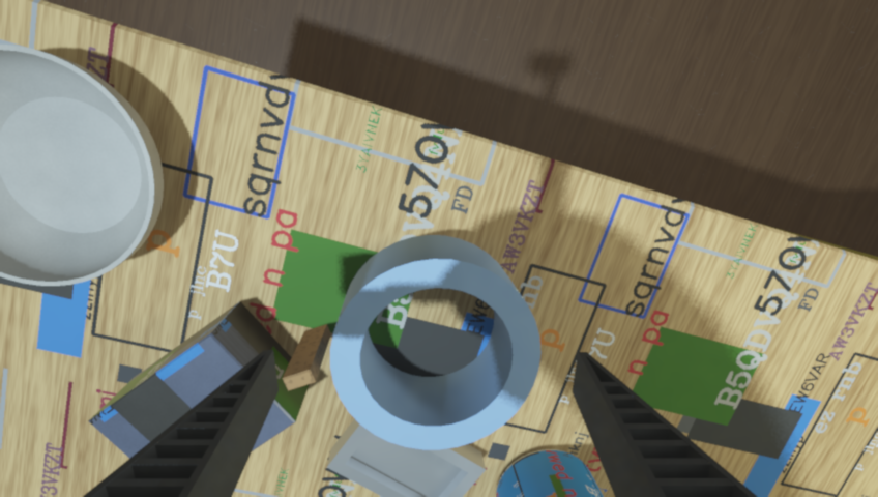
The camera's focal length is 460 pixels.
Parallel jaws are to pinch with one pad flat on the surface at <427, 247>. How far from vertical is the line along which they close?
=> 90 deg
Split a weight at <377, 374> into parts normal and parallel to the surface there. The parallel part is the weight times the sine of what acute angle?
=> 90 deg
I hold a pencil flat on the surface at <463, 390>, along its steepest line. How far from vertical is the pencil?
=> 0 deg
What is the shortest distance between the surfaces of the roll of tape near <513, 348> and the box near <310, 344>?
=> 0.3 inches
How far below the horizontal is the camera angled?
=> 74 deg
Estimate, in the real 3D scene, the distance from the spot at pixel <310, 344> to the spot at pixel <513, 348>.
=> 4.3 inches
